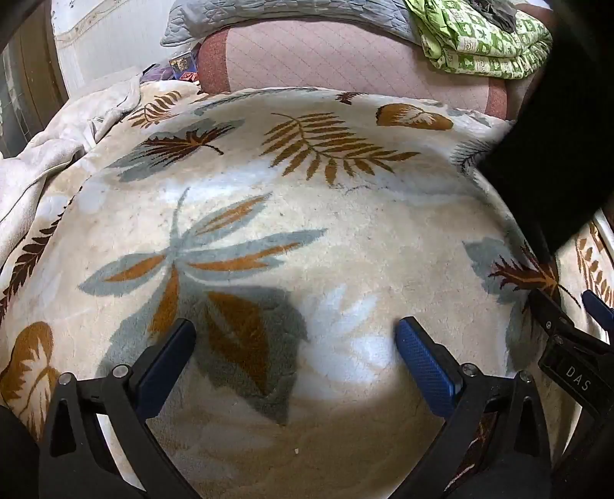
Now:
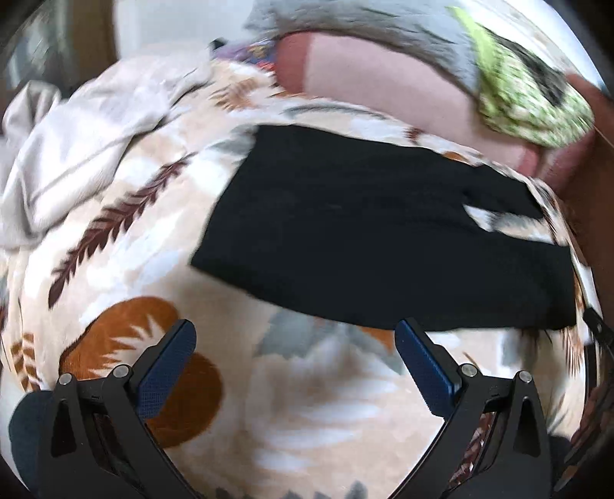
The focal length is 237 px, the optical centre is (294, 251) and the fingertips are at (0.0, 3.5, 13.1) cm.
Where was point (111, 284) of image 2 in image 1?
[22, 314]
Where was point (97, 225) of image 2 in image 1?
[20, 262]
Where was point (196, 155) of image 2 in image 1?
[90, 178]
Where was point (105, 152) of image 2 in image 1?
[23, 197]
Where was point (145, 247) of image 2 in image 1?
[42, 278]
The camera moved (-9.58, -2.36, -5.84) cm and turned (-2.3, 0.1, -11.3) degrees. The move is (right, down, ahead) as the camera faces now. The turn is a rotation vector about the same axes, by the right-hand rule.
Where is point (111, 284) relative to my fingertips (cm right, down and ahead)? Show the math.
Same point in image 1: (22, 314)
Lens distortion: too large to triangulate
Depth ≈ 15.0 cm
Right of the camera ≈ -15.0 cm
Down from the camera ≈ 2.7 cm
From the fingertips = (right, down, depth) − fingertips = (-15.0, 2.7, 15.0) − (0.0, 3.5, 13.1) = (-15.0, -0.8, 1.9) cm
Would closing now pinch that exact spot? no
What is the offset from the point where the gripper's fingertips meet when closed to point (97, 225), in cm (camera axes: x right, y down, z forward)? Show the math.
Same point in image 1: (20, 262)
Lens distortion: too large to triangulate
Depth ≈ 17.5 cm
Right of the camera ≈ -19.8 cm
Down from the camera ≈ -2.6 cm
From the fingertips = (right, down, depth) − fingertips = (-19.8, -2.6, 17.5) − (0.0, 3.5, 13.1) = (-19.8, -6.1, 4.4) cm
Would closing now pinch that exact spot? no
